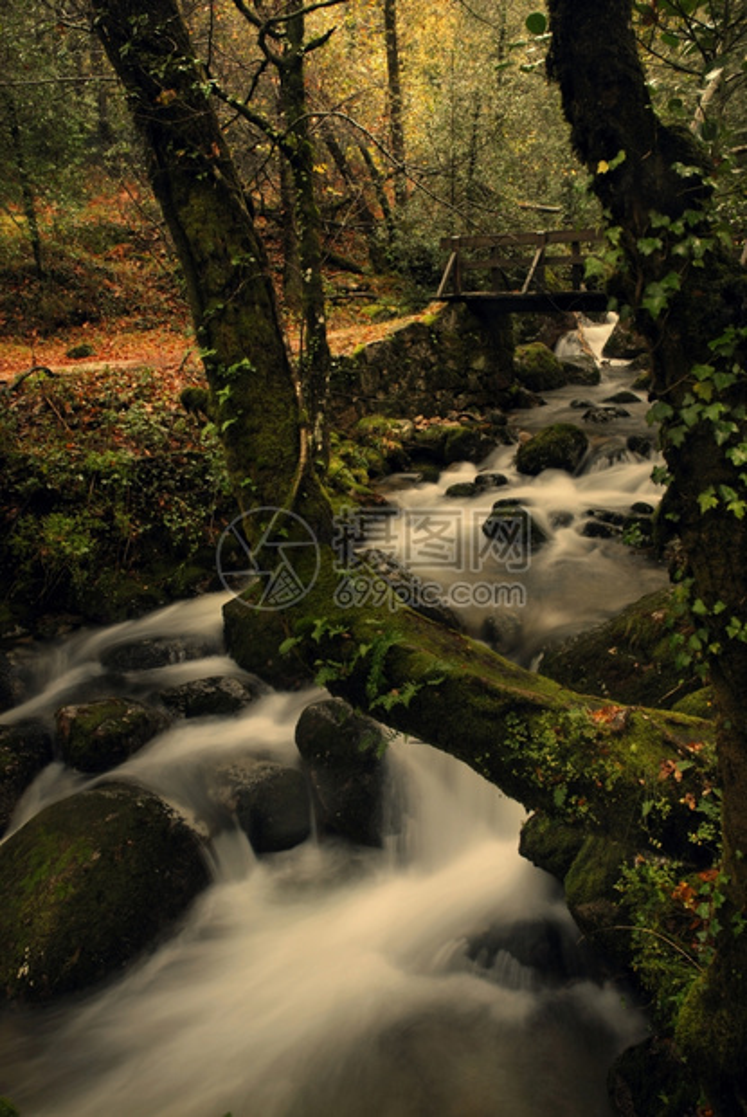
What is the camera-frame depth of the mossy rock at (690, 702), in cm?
539.5
